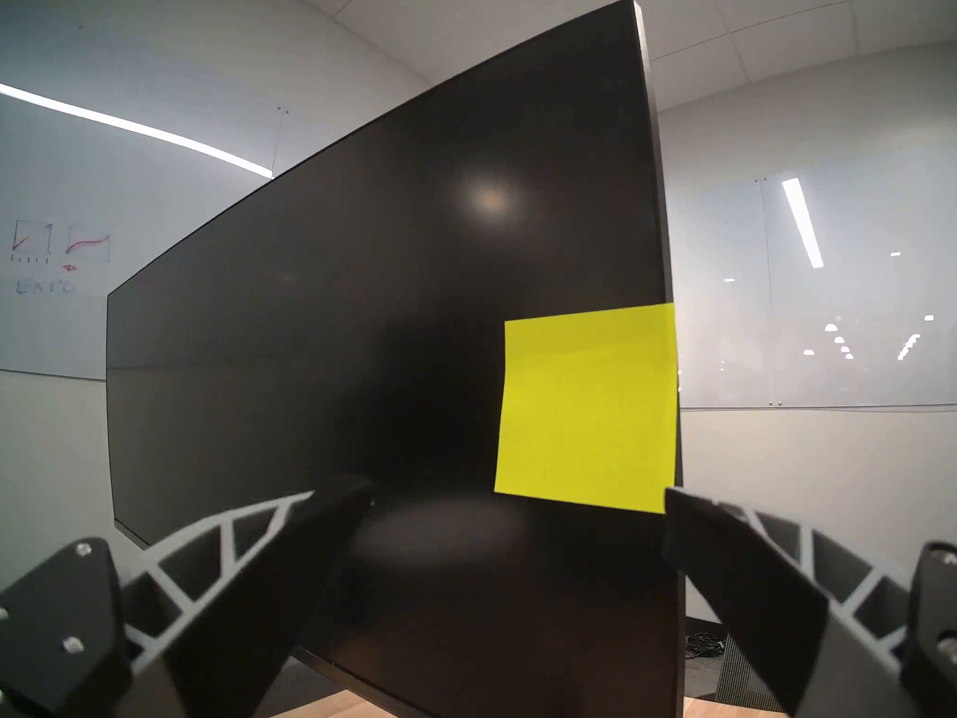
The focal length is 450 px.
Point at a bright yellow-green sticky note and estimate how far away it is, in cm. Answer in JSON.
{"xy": [589, 418], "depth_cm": 17.9}
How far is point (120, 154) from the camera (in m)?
1.312
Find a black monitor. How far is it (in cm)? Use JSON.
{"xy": [318, 334], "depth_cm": 28.2}
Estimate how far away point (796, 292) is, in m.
2.163
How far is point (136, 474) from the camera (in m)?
0.510
